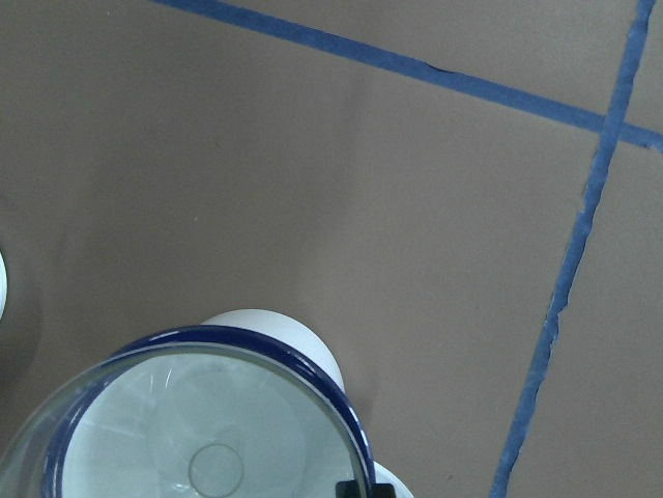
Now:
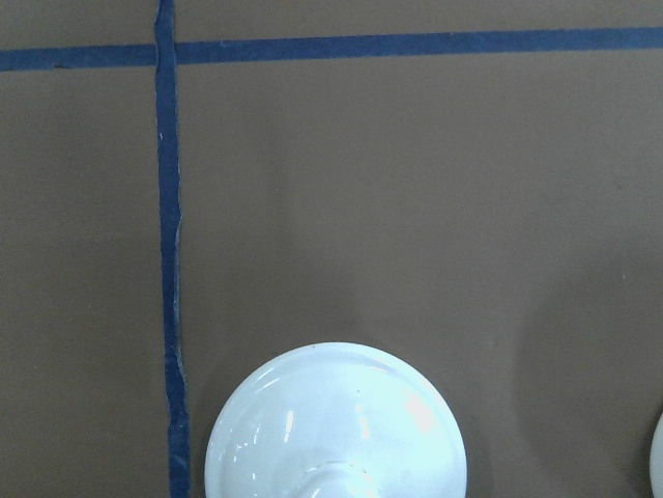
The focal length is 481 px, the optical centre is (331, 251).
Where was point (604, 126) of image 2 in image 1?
[219, 90]
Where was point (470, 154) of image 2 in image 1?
[102, 76]
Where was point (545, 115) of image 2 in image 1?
[173, 65]
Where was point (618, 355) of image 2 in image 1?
[169, 279]
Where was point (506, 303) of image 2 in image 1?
[90, 206]
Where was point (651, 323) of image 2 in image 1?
[204, 262]
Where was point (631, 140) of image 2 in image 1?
[237, 109]
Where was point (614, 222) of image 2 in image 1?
[201, 171]
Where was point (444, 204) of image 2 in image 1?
[67, 110]
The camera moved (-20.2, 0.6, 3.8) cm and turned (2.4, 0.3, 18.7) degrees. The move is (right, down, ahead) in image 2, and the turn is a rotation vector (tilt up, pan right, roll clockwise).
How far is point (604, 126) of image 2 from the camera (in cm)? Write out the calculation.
In image 1: (219, 90)
Lens distortion: small
Corrected for the turn = (219, 90) rotated by (-2.4, -0.3, -18.7) degrees = (176, 156)
Disparity in x = 176 - 604 = -428 px
Pixels from centre = 176 - 331 = -155 px
Depth = (focal length * move right - pixels from centre * move ahead) / disparity = (481 * (-20.2) - (-155) * 3.8) / (-428) = (-9716.2 - (-589)) / (-428) = -9127.2 / (-428) = 21.3 cm
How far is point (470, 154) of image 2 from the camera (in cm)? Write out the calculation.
In image 1: (102, 76)
Lens distortion: small
Corrected for the turn = (102, 76) rotated by (-2.4, -0.3, -18.7) degrees = (61, 180)
Disparity in x = 61 - 470 = -409 px
Pixels from centre = 61 - 331 = -270 px
Depth = (focal length * move right - pixels from centre * move ahead) / disparity = (481 * (-20.2) - (-270) * 3.8) / (-409) = (-9716.2 - (-1026)) / (-409) = -8690.2 / (-409) = 21.2 cm
